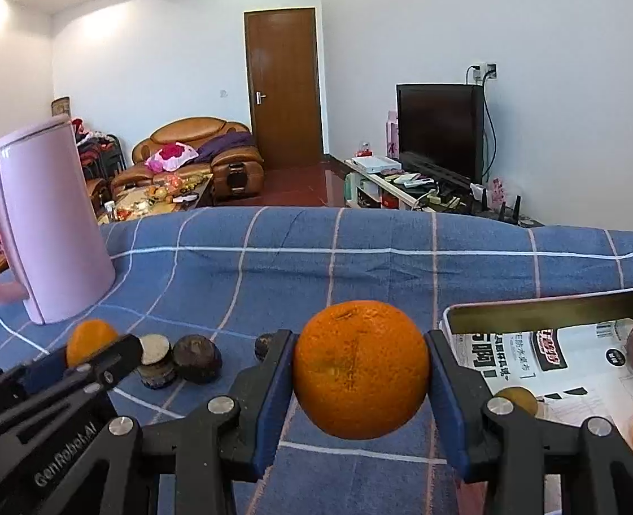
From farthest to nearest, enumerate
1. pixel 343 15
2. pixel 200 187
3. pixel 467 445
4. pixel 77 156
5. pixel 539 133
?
1. pixel 343 15
2. pixel 200 187
3. pixel 539 133
4. pixel 77 156
5. pixel 467 445

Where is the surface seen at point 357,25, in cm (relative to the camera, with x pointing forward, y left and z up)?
(263.5, -31.2, 210.4)

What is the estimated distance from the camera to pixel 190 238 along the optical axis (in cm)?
36.3

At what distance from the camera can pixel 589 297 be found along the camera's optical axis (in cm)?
19.7

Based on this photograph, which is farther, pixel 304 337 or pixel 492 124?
pixel 492 124

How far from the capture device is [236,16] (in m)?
3.398

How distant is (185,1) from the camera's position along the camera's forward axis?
10.352ft

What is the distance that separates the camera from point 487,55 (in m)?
1.261

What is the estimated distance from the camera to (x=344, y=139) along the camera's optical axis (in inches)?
141.55

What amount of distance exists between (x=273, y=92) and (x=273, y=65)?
1.150ft

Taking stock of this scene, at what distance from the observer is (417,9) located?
5.572 ft

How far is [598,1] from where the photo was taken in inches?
23.78

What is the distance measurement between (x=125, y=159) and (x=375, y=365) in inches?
176.93

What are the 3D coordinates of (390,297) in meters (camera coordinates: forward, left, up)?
(0.279, -0.060, -0.033)

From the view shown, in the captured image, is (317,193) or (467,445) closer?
(467,445)

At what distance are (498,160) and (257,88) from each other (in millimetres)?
3334

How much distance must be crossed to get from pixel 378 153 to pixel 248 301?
2.650 m

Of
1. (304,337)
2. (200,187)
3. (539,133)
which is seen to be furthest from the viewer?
(200,187)

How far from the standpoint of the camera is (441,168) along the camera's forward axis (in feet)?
5.343

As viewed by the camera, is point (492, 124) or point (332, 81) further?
point (332, 81)

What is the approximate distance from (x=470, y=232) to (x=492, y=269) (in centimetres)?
4.0

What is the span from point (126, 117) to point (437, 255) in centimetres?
440.8

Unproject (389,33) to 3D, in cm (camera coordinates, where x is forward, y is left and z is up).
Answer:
(211.6, -49.4, 163.7)
